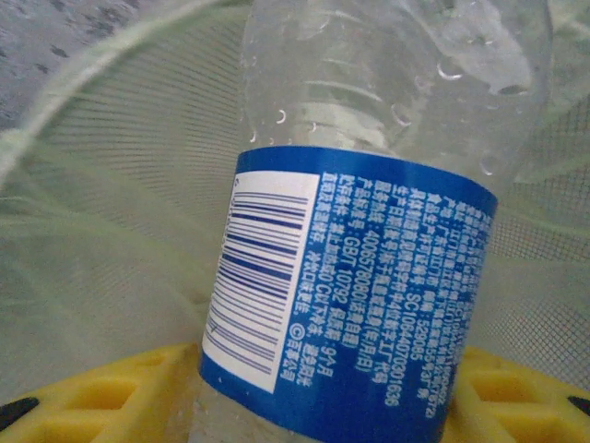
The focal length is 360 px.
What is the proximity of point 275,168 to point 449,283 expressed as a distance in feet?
0.115

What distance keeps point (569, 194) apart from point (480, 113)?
11.8 cm

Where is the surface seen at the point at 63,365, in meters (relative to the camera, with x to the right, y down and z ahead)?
(-0.084, 0.051, 0.128)

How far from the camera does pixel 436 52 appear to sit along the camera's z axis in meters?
0.078

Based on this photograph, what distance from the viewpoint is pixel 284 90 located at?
0.262ft

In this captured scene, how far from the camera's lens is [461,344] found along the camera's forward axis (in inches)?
2.46

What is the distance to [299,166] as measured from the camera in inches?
2.38

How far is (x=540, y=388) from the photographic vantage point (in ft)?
0.212

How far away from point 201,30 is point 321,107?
94 millimetres

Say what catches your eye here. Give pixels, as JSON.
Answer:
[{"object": "clear blue-labelled bottle", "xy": [370, 277]}]

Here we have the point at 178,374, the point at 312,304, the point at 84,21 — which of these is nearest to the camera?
the point at 312,304

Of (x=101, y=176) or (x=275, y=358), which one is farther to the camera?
(x=101, y=176)

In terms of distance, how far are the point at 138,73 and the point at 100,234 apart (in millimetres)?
66

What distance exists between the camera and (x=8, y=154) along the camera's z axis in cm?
12.0

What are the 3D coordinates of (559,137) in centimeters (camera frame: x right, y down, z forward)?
(11.1, -3.6, 15.0)

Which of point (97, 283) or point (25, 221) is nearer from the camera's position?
point (25, 221)

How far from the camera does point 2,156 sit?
11.9 cm

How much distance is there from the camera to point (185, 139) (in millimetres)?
163
